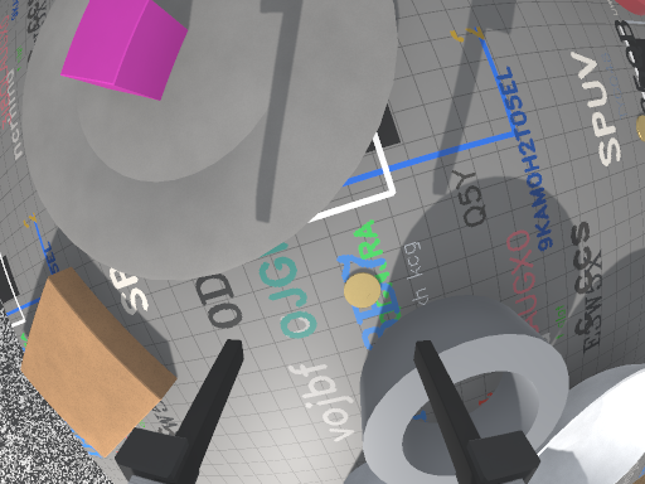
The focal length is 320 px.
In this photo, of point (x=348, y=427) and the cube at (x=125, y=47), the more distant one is point (x=348, y=427).
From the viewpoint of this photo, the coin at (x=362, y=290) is 0.17 meters away.
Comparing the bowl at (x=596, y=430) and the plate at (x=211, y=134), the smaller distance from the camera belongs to the plate.
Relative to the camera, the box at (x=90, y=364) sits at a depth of 0.17 meters.
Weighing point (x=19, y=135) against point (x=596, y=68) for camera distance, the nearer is point (x=596, y=68).
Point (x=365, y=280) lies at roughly 0.17 meters from the camera.
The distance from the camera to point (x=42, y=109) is 0.15 meters.
